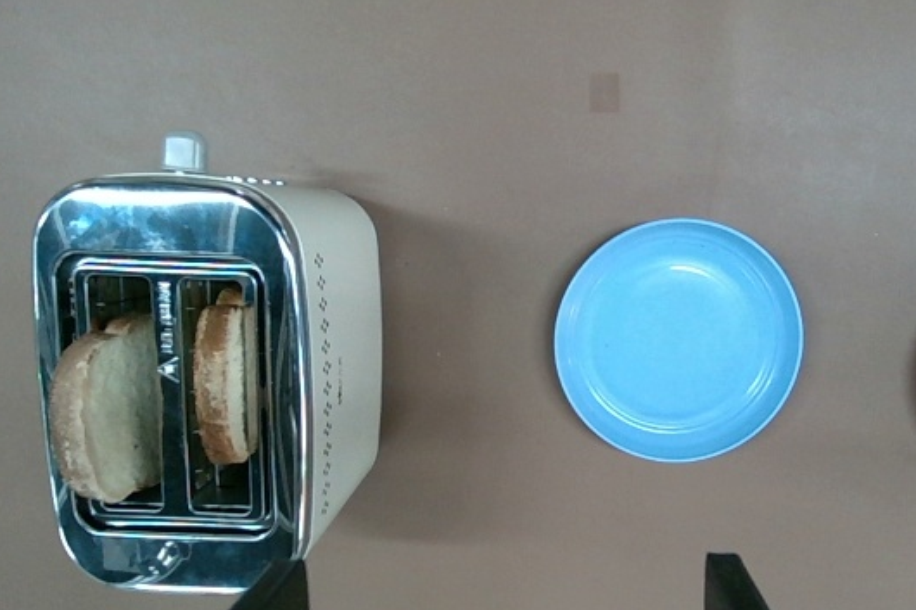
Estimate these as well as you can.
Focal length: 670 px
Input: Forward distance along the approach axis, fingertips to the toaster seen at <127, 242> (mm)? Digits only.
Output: 206
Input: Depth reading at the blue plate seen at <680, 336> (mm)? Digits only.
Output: 548
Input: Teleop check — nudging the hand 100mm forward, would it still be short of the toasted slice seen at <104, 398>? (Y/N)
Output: Y
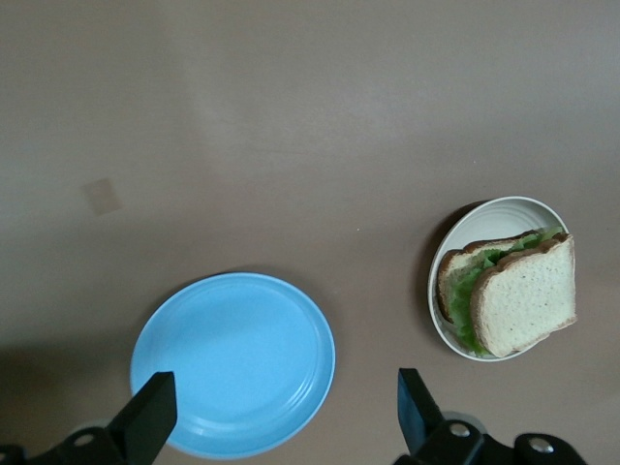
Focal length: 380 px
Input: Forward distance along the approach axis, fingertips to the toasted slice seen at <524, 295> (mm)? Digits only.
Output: 238
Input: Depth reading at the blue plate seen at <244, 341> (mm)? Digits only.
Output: 383
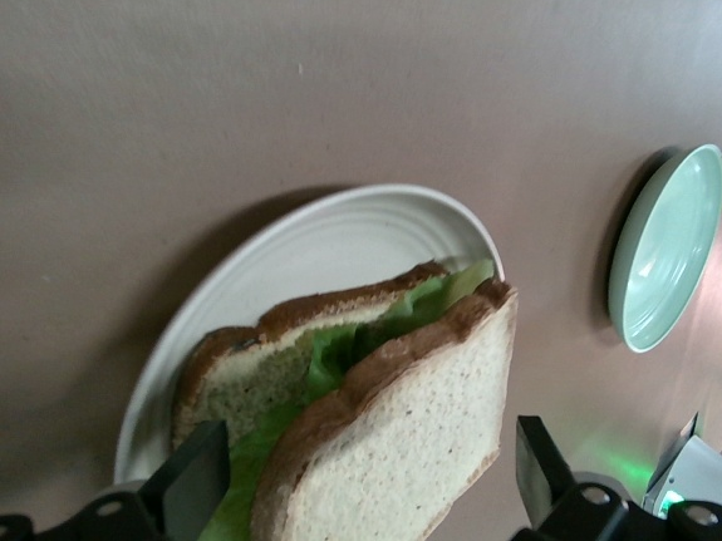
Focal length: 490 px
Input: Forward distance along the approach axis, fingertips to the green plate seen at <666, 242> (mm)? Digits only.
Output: 319
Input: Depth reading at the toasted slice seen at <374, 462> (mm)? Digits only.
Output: 180
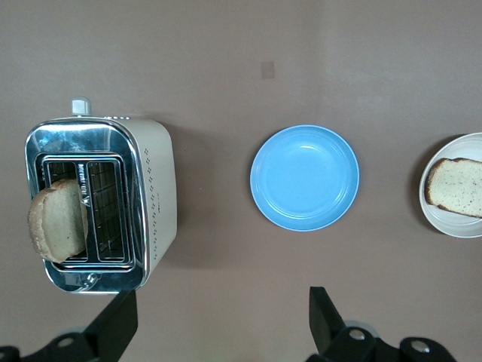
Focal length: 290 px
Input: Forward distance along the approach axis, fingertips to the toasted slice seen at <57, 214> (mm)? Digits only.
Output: 204
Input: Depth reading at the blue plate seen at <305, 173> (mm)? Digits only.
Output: 545
